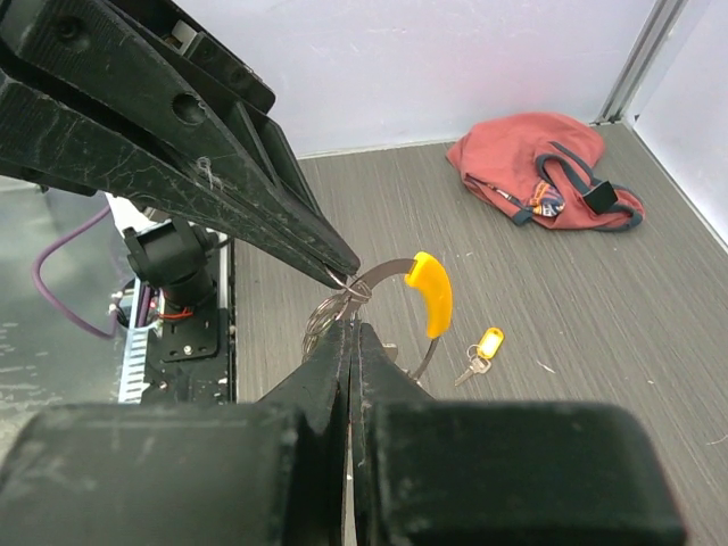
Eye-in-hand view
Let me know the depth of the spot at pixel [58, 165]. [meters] 0.12 meters.
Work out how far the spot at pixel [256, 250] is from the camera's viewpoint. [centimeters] 64 centimeters.
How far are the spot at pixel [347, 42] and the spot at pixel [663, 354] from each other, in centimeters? 61 centimeters.
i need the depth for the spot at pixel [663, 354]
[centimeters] 55 centimeters.
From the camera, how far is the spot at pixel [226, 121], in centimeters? 16 centimeters.
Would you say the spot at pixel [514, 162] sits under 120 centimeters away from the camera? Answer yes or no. Yes.
